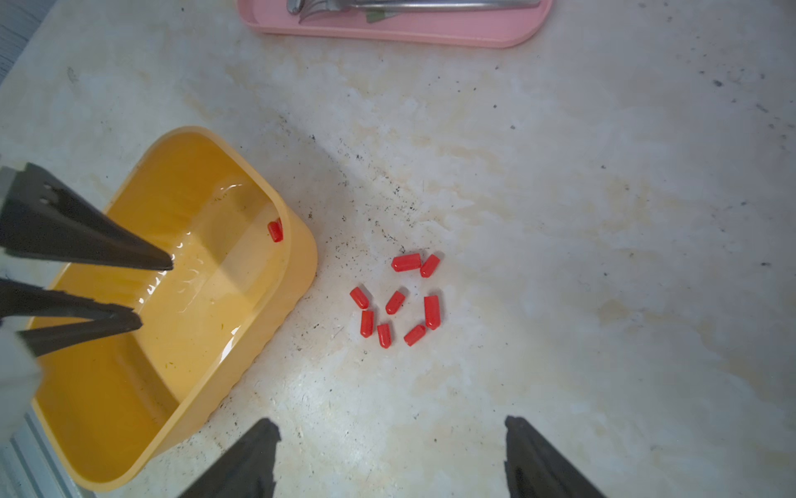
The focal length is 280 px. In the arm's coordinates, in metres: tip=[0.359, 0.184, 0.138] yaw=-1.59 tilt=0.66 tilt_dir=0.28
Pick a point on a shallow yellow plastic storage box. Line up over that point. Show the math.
Shallow yellow plastic storage box: pixel (131, 391)
Spot straight below the gripper: (431, 359)
Offset right in the image ≈ -0.277 m
Offset up in the image ≈ -0.036 m
Image right, in the arm's axes = (cos(yaw), sin(yaw)) = (cos(-1.59), sin(-1.59)) = (-0.019, -1.000)
Image up, in the arm's axes = (-sin(yaw), cos(yaw)) = (1.000, -0.019)
Move = offset right × image right + offset up × image up = -0.277 × (-0.019, -1.000) + (-0.036) × (1.000, -0.019) = (-0.031, 0.278) m
Goal = tip + move = (0.359, 0.184) + (-0.031, 0.278) = (0.328, 0.462) m
Distance to move = √((-0.031)² + 0.278²) = 0.280 m
Lined up before the move (within 0.02 m)? 0.280 ≥ 0.02, so no
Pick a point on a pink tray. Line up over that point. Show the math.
Pink tray: pixel (496, 28)
Spot straight below the gripper: (431, 359)
Offset right in the image ≈ 0.058 m
Offset up in the image ≈ 0.255 m
Image right, in the arm's axes = (cos(yaw), sin(yaw)) = (cos(-1.59), sin(-1.59)) = (-0.019, -1.000)
Image up, in the arm's axes = (-sin(yaw), cos(yaw)) = (1.000, -0.019)
Move = offset right × image right + offset up × image up = 0.058 × (-0.019, -1.000) + 0.255 × (1.000, -0.019) = (0.254, -0.063) m
Goal = tip + move = (0.359, 0.184) + (0.254, -0.063) = (0.613, 0.121) m
Distance to move = √(0.254² + (-0.063)²) = 0.262 m
Lined up before the move (within 0.02 m)? 0.262 ≥ 0.02, so no
